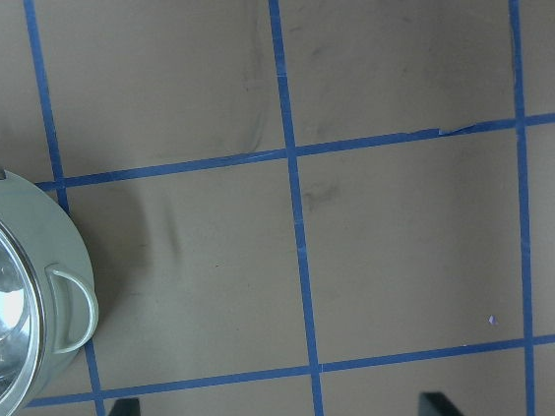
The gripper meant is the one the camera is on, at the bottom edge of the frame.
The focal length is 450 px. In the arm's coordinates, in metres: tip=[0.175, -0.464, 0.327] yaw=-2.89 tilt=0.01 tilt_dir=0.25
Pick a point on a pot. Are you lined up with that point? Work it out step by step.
Pot: pixel (11, 305)
Spot straight below the gripper: (259, 262)
Error right in the image ≈ -0.242 m
Error up in the image ≈ -0.033 m
Image right, in the arm's axes = (cos(yaw), sin(yaw)) = (cos(-2.89), sin(-2.89)) = (-0.969, -0.249)
Image up, in the arm's axes = (-sin(yaw), cos(yaw)) = (0.249, -0.969)
Move = error right * image right + error up * image up = -0.242 * (-0.969, -0.249) + (-0.033) * (0.249, -0.969) = (0.226, 0.092) m
New position = tip + move = (0.175, -0.464) + (0.226, 0.092) = (0.401, -0.372) m
Length of the move = sqrt(0.226^2 + 0.092^2) = 0.244 m
Lined up (within 0.02 m)? 0.244 >= 0.02, so no
